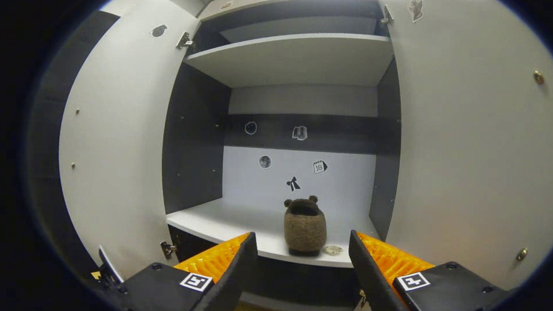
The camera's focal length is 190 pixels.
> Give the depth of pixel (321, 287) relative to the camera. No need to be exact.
0.35 metres
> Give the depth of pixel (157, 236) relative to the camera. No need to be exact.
0.33 metres
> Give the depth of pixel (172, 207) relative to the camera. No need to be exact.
0.41 metres
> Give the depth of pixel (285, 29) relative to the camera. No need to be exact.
0.45 metres
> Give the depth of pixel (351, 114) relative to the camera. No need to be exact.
0.53 metres
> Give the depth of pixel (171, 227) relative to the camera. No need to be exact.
0.38 metres
